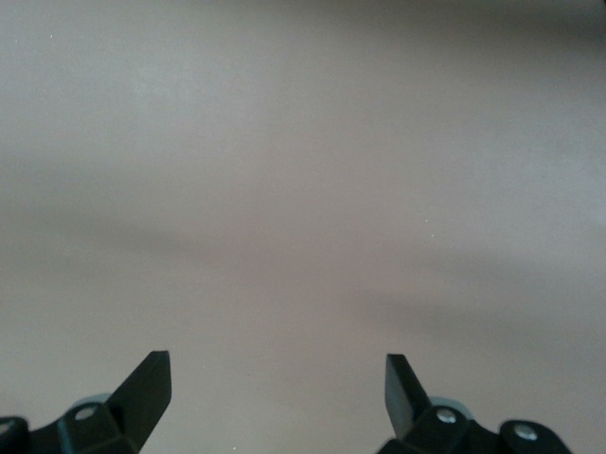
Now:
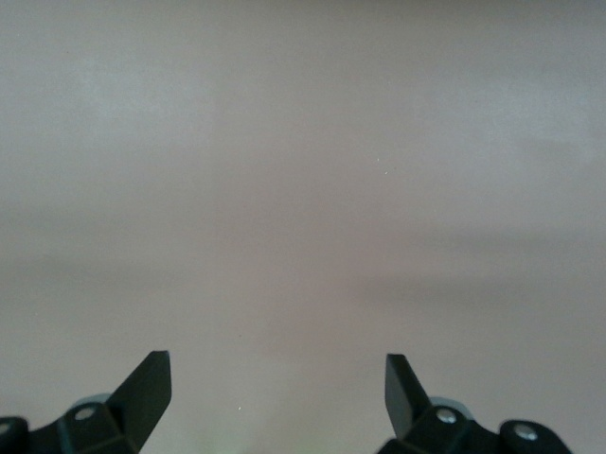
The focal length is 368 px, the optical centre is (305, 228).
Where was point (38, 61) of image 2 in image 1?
[96, 66]
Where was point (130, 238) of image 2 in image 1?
[154, 256]
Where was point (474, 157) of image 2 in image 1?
[530, 234]
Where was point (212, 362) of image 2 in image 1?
[215, 395]
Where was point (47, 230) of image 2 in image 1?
[74, 233]
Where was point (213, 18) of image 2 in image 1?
[279, 48]
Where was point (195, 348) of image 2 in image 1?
[201, 378]
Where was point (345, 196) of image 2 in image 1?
[384, 251]
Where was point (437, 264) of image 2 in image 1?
[470, 338]
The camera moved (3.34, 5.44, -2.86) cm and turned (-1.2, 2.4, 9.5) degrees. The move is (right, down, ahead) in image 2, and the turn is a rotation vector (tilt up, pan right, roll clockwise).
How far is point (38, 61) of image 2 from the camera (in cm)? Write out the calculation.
Same point in image 1: (96, 66)
Lens distortion: small
Without the rotation = (96, 66) rotated by (1.2, -2.4, -9.5) degrees = (48, 92)
Parallax in y = 92 - 61 = 31 px
Pixels from centre = 92 - 228 = -136 px
Depth = (focal length · move down - pixels from centre · move ahead) / parallax = (368 · 5.44 - (-136) · (-2.86)) / 31 = (2001.92 - 388.96) / 31 = 1612.96 / 31 = 52.0 cm
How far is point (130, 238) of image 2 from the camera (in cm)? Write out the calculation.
Same point in image 1: (154, 256)
Lens distortion: small
Without the rotation = (154, 256) rotated by (1.2, -2.4, -9.5) degrees = (142, 275)
Parallax in y = 275 - 238 = 37 px
Pixels from centre = 275 - 228 = 47 px
Depth = (focal length · move down - pixels from centre · move ahead) / parallax = (368 · 5.44 - 47 · (-2.86)) / 37 = (2001.92 - (-134.42)) / 37 = 2136.34 / 37 = 57.7 cm
